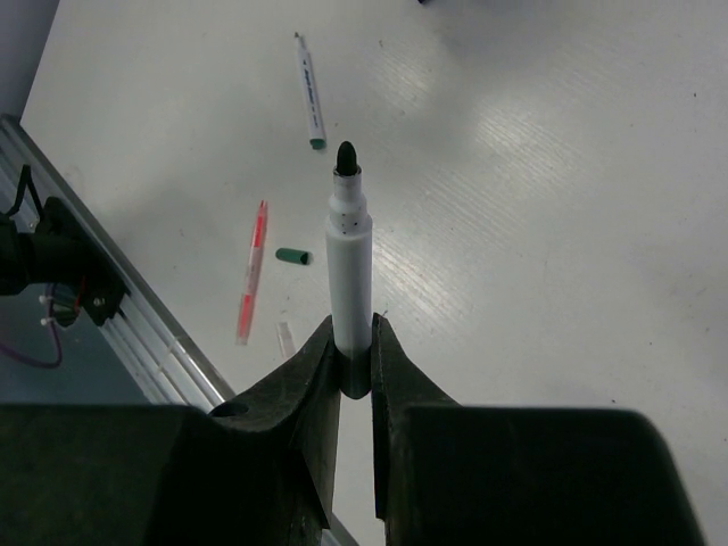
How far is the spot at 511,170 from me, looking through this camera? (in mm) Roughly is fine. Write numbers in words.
three hundred twenty-six millimetres
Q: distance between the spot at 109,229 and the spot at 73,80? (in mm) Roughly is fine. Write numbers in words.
two hundred twenty millimetres
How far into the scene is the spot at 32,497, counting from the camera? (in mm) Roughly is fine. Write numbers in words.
thirty millimetres
